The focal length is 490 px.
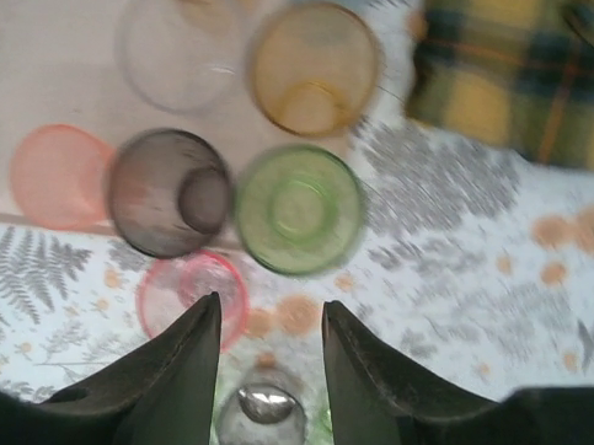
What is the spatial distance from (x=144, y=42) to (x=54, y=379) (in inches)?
13.02

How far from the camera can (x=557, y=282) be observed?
44.6cm

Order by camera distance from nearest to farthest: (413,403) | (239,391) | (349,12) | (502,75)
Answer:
1. (413,403)
2. (349,12)
3. (502,75)
4. (239,391)

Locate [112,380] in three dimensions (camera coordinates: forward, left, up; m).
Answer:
(0.081, 0.032, -0.027)

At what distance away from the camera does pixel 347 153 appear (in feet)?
1.46

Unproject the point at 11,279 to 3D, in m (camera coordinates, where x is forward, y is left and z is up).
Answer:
(0.450, 0.275, -0.055)

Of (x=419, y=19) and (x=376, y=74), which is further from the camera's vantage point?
(x=419, y=19)

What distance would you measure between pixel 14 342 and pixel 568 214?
1.753ft

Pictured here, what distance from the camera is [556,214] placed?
0.45 meters

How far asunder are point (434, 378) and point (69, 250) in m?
0.43

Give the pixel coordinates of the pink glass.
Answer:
[191, 299]

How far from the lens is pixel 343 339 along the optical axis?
10.7cm

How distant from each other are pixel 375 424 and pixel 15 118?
481 millimetres

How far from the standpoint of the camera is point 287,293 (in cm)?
44.8

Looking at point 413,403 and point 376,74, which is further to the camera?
point 376,74

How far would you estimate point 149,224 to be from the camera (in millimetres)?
311

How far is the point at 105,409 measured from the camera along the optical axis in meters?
0.06

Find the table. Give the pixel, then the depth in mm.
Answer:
(471, 287), 447 mm

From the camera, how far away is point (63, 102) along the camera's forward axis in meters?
0.44
